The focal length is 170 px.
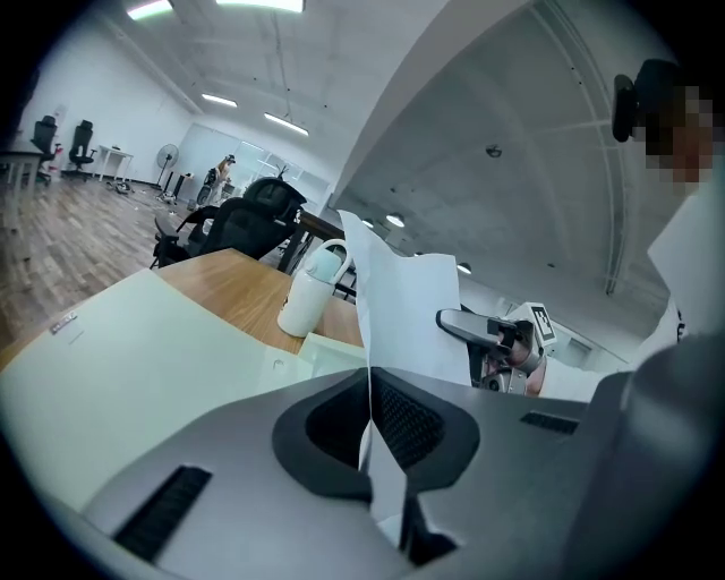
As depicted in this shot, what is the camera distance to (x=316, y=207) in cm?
473.8

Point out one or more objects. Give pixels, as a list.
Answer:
- sheet (397, 312)

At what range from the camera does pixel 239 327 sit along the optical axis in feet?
0.85

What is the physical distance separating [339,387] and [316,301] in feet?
0.85

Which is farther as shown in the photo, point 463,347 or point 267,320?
point 267,320

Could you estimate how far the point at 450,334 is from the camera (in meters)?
0.19

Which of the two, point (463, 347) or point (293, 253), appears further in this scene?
point (293, 253)

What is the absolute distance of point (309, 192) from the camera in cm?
451.2

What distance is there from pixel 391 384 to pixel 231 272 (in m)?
0.50

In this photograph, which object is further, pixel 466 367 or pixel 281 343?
pixel 281 343

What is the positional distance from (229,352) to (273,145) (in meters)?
5.79

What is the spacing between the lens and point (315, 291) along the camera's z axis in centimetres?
31.5

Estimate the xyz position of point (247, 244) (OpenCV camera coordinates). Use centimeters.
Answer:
(-56.3, -21.0, 74.0)

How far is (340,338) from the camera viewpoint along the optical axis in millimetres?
428

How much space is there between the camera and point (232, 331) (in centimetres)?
22.7

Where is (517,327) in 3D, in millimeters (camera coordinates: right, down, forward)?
(197, 53, 170)

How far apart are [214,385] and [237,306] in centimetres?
19.5

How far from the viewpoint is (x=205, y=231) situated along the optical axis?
910mm
